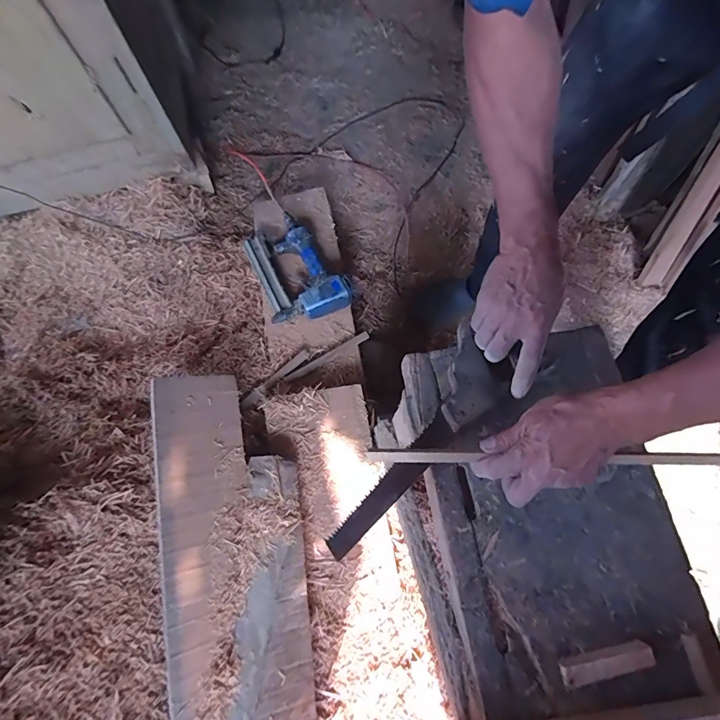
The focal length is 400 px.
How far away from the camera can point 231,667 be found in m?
0.534

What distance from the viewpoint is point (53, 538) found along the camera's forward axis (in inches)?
22.76

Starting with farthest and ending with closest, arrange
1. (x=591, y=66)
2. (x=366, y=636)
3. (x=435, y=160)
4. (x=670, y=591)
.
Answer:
1. (x=435, y=160)
2. (x=366, y=636)
3. (x=591, y=66)
4. (x=670, y=591)

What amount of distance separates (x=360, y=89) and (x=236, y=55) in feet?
1.576

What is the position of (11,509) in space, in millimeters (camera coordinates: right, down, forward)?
(-522, 223, 596)

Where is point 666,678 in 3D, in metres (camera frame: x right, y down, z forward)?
(0.303, 0.315, 0.394)

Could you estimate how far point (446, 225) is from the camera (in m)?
1.095

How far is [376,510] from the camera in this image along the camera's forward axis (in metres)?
0.426

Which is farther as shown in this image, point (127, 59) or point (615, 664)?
point (127, 59)

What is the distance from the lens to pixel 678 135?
3.238 ft

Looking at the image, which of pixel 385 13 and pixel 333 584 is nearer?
pixel 333 584

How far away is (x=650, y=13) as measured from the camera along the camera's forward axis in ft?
1.406

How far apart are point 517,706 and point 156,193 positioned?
1102 millimetres

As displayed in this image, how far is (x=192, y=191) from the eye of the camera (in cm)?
95.4

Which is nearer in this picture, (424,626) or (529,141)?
(529,141)

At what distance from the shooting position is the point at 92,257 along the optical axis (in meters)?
0.918

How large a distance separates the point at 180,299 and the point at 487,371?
2.252 ft

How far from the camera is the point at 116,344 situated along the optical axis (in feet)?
2.767

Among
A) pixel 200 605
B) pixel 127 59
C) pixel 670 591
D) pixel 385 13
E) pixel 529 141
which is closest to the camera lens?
pixel 529 141

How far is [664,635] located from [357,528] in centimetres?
33.8

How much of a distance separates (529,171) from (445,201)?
2.495 ft

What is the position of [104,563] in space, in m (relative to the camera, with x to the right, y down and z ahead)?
(-0.372, 0.296, 0.581)

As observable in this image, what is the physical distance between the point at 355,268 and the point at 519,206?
63.2 centimetres
